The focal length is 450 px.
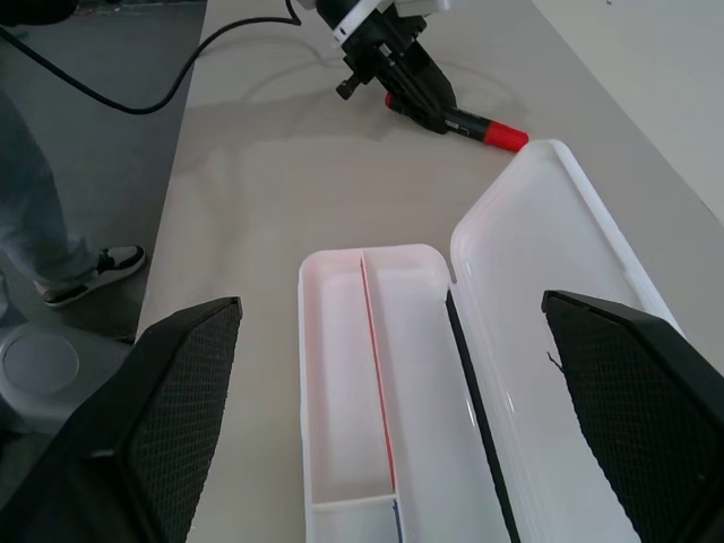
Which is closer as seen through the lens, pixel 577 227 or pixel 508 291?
pixel 577 227

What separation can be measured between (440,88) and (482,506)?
0.993 ft

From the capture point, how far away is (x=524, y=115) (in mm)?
388

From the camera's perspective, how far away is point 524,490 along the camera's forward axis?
7.93 inches

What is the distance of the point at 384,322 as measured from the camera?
260 millimetres

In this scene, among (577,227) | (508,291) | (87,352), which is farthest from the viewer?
(87,352)

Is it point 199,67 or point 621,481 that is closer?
point 621,481

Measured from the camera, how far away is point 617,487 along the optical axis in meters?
0.07

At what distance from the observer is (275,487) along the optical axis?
211 mm

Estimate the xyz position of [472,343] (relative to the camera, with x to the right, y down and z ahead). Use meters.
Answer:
(0.063, 0.040, 0.242)

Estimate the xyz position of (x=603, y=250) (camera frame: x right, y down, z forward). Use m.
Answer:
(0.095, -0.008, 0.171)

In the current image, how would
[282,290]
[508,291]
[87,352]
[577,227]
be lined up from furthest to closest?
1. [87,352]
2. [282,290]
3. [508,291]
4. [577,227]

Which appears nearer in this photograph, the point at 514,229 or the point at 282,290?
the point at 514,229

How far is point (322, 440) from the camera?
0.728 ft

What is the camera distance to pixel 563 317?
95mm

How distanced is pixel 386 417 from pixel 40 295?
43.15 inches

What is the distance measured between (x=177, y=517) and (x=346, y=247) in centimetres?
23.6

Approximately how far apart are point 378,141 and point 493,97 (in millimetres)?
127

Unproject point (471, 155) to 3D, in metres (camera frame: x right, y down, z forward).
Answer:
(0.091, -0.091, 0.353)

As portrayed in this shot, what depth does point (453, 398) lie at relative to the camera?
0.23m

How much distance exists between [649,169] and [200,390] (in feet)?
1.29

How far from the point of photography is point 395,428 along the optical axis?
0.23 metres

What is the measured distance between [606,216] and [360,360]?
0.14m
